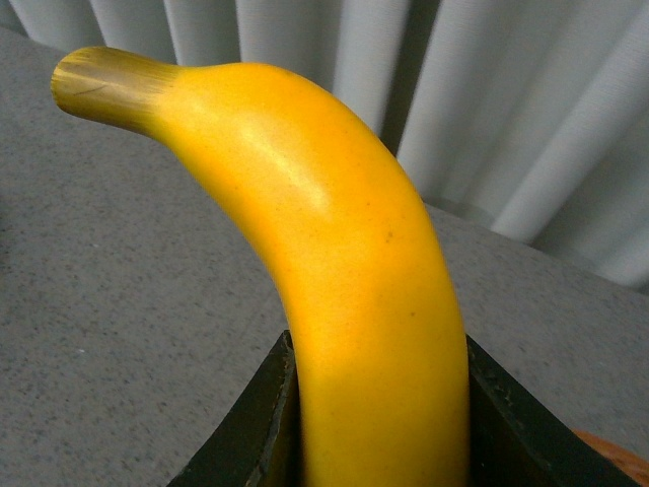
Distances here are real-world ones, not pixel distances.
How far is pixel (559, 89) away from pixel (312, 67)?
About 22.3 cm.
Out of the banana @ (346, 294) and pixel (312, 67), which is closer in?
The banana @ (346, 294).
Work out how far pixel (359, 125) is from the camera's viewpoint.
About 8.2 cm.
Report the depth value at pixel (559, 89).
About 30.5 cm.
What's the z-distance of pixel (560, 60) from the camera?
About 29.5 cm.
